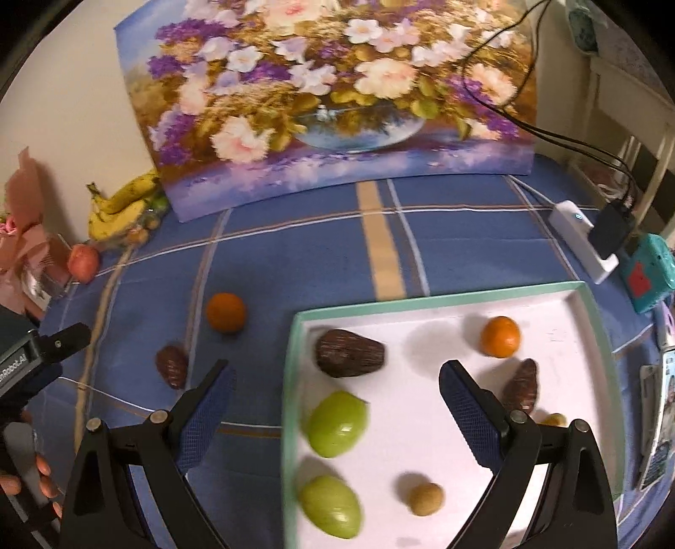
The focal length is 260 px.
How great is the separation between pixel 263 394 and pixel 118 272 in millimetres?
362

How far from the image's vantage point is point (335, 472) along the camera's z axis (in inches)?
6.21

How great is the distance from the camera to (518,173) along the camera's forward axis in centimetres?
30.6

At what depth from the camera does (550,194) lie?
0.923ft

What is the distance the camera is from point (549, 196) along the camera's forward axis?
0.28 meters

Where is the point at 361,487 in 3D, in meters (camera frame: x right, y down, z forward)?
(0.018, 0.145, 0.149)

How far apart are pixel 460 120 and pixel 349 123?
151 millimetres

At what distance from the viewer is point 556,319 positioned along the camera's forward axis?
186mm

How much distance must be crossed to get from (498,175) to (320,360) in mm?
368

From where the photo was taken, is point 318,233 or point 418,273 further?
point 318,233

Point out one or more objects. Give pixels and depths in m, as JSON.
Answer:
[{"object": "small tan round fruit", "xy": [426, 499], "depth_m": 0.121}, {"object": "large brown fruit", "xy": [349, 352], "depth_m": 0.184}, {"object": "small brown fruit", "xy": [171, 366], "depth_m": 0.203}]

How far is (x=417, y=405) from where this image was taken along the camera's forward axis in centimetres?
17.7

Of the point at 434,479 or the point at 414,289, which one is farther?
the point at 414,289

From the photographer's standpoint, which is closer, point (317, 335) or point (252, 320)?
point (317, 335)

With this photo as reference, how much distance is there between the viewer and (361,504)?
141 millimetres

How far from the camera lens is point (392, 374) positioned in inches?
7.63

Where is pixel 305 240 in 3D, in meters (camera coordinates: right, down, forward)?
(-0.035, -0.054, 0.284)

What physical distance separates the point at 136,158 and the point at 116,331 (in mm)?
313
